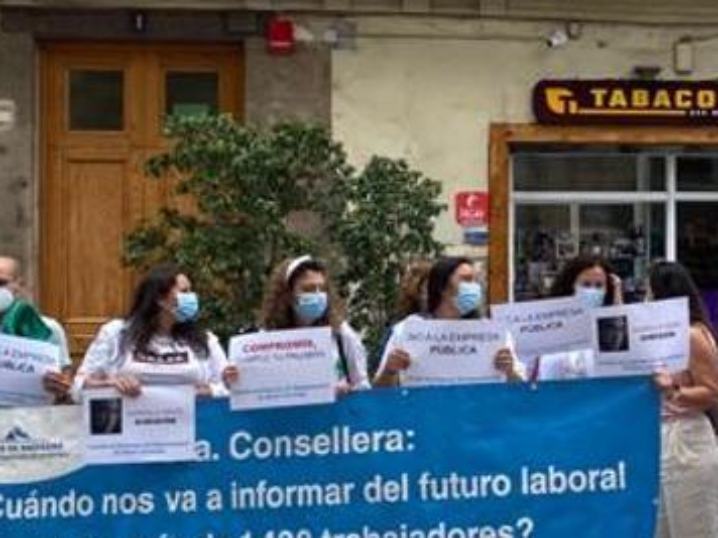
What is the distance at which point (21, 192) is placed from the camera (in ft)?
61.6

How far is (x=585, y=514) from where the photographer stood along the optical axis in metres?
8.50

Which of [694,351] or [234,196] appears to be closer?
[694,351]

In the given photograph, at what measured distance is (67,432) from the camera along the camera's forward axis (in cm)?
871

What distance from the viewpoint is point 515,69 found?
1899 cm

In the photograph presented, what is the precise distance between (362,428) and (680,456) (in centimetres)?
130

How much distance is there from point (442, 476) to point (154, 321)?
1.36 metres

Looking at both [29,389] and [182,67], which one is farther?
[182,67]

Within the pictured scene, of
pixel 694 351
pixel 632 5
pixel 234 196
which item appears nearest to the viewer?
pixel 694 351

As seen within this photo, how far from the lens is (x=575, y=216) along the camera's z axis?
765 inches

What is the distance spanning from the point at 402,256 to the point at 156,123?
13.3 ft

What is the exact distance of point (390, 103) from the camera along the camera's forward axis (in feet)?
62.1

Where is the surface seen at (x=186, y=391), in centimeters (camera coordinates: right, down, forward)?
(-68, 49, 861)

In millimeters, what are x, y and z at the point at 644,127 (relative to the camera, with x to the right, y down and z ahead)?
(2587, -1290, 19015)

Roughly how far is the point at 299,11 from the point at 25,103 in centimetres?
248

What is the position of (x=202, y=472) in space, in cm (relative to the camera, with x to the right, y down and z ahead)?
(-61, 82, 864)

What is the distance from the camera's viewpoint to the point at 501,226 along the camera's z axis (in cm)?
1910

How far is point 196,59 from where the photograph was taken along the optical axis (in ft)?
62.5

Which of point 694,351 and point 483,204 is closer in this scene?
point 694,351

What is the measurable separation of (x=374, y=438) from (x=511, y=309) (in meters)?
0.77

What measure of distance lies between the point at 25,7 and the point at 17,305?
8620 mm

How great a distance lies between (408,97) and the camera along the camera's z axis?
18.9m

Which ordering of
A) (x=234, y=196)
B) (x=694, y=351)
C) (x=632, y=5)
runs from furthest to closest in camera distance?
(x=632, y=5)
(x=234, y=196)
(x=694, y=351)
